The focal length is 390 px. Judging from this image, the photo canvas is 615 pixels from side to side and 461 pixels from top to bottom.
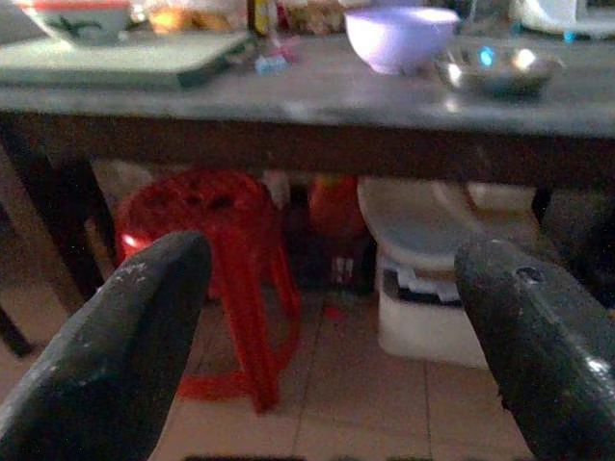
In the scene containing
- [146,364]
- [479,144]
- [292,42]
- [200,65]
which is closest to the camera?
[146,364]

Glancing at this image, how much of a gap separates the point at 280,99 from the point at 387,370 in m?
0.72

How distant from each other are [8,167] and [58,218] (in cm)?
10.6

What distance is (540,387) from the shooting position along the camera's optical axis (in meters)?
0.07

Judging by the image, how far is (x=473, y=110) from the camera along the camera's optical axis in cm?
37.4

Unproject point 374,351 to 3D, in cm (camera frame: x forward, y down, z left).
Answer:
(95.7, 29.6, -16.4)

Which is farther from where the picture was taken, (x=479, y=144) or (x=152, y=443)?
(x=479, y=144)

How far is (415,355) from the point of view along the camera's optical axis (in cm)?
93.4

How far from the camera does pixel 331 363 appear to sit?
0.94m

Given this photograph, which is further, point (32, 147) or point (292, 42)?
point (292, 42)

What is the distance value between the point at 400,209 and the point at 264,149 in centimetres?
54.5

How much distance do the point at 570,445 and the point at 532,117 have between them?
0.37 metres

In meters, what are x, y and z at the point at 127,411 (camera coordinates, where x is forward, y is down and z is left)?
(0.062, 0.029, 0.028)

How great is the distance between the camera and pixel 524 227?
2.828 feet

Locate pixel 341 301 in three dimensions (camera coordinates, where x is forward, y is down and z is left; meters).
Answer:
(1.076, 0.195, -0.094)

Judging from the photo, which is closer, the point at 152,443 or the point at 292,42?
the point at 152,443

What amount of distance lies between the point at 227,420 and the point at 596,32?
984mm

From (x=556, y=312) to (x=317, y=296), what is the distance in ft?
3.43

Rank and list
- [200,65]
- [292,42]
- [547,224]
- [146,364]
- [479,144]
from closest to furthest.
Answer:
1. [146,364]
2. [479,144]
3. [200,65]
4. [292,42]
5. [547,224]

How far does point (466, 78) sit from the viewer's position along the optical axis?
0.39 meters

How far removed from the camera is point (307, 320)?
3.394 ft

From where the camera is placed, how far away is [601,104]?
389 mm

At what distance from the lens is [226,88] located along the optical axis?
1.459 ft
